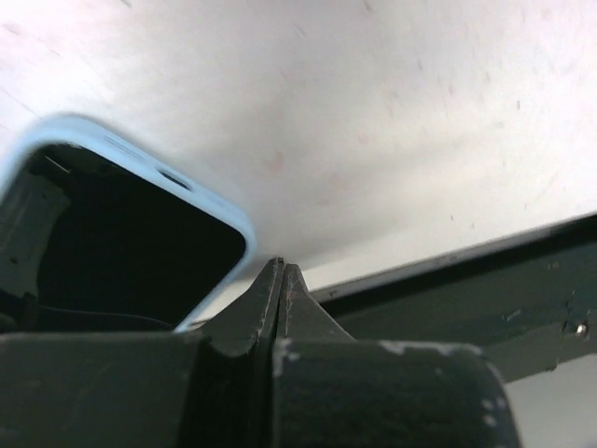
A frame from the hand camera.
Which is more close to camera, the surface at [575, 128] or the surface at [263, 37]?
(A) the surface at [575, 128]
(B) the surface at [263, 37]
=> B
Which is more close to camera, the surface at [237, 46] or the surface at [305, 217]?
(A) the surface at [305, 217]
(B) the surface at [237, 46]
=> B
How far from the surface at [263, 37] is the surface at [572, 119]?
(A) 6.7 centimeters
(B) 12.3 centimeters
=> B
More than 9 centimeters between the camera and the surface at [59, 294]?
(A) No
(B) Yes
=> B
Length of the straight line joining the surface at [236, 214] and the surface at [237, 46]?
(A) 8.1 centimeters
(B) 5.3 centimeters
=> B
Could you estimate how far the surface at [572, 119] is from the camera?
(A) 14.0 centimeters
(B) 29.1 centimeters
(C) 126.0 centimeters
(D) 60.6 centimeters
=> A
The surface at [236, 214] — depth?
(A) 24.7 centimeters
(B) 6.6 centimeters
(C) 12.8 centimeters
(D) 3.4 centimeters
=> C
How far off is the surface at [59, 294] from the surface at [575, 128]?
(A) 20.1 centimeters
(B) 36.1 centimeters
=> A
